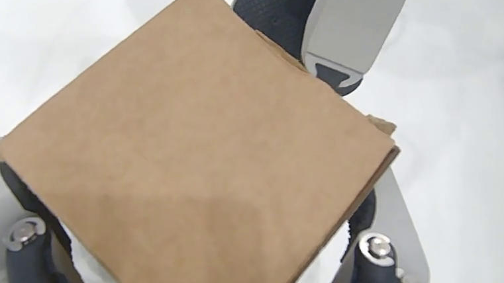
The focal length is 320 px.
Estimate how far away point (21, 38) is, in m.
0.192
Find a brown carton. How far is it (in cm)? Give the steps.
Pixel: (202, 165)
Edges: (109, 51), (308, 262)
Apparent size = √((308 - 109)² + (262 - 51)²) = 290 px
True size ≈ 8.2 cm
Distance = focal length · true size / apparent size = 320 · 8.2 / 290 = 9.0 cm
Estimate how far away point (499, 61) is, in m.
0.257
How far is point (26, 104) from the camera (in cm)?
17.4
